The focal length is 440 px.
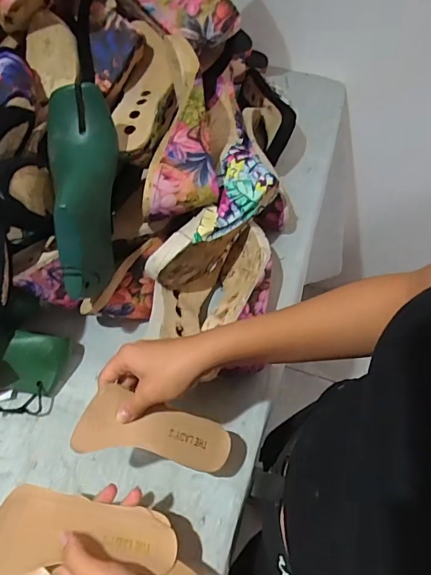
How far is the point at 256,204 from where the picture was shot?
1.847ft

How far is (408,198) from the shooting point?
102.3 centimetres

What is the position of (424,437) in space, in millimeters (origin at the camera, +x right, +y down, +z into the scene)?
(93, 67, 194)

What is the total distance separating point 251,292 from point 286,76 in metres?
0.536

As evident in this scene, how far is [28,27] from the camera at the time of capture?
585mm

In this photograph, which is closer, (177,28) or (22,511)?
(22,511)

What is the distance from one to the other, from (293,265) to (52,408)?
0.382 metres

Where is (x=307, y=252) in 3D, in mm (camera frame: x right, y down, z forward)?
(141, -54, 664)

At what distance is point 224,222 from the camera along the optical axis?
1.789 feet

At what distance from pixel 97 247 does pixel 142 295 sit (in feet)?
0.288

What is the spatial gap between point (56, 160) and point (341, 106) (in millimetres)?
615

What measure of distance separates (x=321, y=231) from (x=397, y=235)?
0.660 ft

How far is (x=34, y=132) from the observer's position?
536 mm

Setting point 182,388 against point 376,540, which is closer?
point 376,540

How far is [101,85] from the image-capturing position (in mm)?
564

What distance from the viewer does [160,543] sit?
0.404 m

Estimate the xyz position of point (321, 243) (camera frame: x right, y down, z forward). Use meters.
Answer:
(0.268, -0.110, 1.104)

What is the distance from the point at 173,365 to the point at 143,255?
21.4cm

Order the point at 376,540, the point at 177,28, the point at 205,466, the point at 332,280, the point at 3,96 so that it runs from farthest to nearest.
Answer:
the point at 332,280 > the point at 177,28 > the point at 3,96 > the point at 205,466 > the point at 376,540

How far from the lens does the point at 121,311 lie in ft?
1.809

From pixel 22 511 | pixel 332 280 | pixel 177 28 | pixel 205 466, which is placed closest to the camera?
pixel 22 511

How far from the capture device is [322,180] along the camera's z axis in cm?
74.2

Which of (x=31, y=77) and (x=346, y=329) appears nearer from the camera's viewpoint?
(x=346, y=329)
